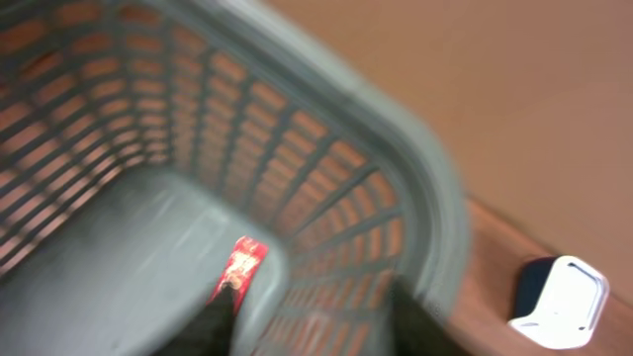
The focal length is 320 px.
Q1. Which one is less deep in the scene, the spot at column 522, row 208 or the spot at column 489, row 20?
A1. The spot at column 489, row 20.

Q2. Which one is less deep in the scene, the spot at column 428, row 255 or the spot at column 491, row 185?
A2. The spot at column 428, row 255.

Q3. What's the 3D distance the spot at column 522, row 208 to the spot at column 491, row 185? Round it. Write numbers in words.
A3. Seven centimetres.

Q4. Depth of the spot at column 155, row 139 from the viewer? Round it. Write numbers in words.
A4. Thirty-five centimetres.

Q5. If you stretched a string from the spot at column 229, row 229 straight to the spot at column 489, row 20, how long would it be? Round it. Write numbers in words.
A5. Thirty-eight centimetres.

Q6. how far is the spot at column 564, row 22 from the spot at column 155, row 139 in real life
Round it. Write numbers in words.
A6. Forty-four centimetres.

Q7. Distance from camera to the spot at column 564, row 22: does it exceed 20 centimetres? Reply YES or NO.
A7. YES.

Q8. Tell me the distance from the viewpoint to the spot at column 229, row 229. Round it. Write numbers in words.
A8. Thirty-eight centimetres.

